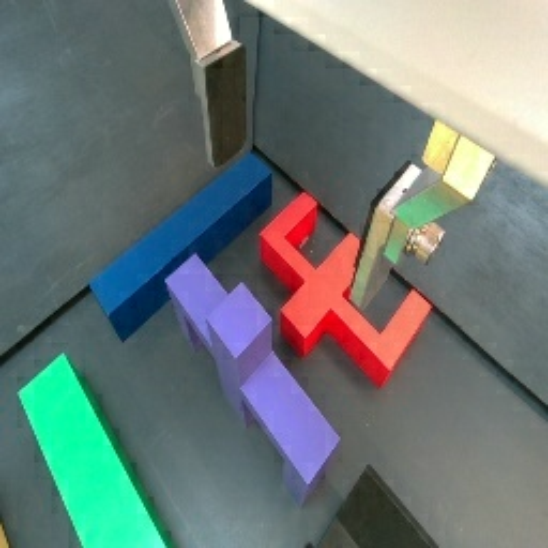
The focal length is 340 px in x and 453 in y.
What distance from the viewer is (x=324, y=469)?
9.05 inches

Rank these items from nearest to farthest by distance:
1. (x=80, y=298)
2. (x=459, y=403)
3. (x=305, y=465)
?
(x=305, y=465), (x=459, y=403), (x=80, y=298)

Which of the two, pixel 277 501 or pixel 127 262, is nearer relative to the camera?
pixel 277 501

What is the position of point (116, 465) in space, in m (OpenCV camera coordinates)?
(-0.105, 0.099, 0.231)

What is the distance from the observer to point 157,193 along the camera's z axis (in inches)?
14.50

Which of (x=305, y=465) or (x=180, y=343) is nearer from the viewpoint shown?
(x=305, y=465)

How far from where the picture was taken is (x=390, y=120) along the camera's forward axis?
34.3cm

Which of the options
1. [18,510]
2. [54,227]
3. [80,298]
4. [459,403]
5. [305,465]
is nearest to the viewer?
[305,465]

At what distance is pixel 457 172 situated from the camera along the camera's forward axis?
97 mm

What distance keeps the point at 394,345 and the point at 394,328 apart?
13mm

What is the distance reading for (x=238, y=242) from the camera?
370mm

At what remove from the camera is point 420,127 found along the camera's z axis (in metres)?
0.327

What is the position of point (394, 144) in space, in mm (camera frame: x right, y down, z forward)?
(130, -101, 340)

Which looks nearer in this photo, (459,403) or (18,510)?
(18,510)

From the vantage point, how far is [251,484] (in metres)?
0.260

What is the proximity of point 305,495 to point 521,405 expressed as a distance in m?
0.207

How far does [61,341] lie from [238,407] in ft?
0.605

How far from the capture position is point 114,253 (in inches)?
13.68

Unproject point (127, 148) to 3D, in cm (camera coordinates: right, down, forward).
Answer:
(-14.7, -10.0, 34.9)

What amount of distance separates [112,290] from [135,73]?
6.92 inches

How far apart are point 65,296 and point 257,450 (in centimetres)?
21.6

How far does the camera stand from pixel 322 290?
30.5cm

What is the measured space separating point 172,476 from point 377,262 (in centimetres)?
21.4
